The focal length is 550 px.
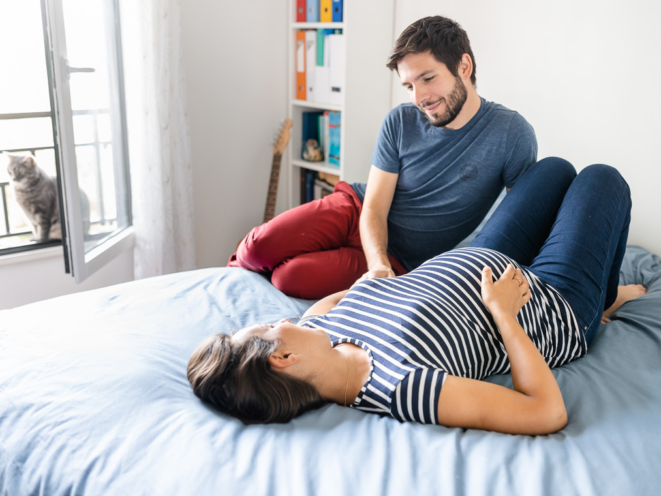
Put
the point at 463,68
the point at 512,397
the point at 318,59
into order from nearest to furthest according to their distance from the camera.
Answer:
1. the point at 512,397
2. the point at 463,68
3. the point at 318,59

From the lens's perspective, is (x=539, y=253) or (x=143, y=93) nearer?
(x=539, y=253)

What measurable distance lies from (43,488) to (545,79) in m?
2.06

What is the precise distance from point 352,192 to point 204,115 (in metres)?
1.06

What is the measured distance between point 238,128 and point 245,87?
20cm

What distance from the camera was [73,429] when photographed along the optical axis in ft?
2.99

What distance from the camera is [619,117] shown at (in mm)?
1947

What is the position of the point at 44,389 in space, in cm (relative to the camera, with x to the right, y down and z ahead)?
(-51, 25, 101)

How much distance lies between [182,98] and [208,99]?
0.28 meters

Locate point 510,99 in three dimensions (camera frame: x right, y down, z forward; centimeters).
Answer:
(74, -61, 224)

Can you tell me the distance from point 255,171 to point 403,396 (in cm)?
217

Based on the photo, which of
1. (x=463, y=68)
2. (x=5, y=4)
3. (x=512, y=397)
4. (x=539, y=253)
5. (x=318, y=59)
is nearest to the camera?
(x=512, y=397)

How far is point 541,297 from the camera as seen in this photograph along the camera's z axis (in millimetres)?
1168

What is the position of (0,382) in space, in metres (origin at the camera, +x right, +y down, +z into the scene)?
(-0.62, 0.25, 1.06)

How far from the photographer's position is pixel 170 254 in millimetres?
2432

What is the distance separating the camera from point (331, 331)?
3.49ft

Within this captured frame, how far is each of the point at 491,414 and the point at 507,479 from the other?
12 centimetres

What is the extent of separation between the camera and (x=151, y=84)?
7.28ft

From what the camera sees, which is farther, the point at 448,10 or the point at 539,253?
the point at 448,10

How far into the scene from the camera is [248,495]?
0.77 meters

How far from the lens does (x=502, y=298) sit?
42.1 inches

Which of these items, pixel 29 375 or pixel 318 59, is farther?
pixel 318 59

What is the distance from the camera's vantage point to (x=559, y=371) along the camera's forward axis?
1.12 meters
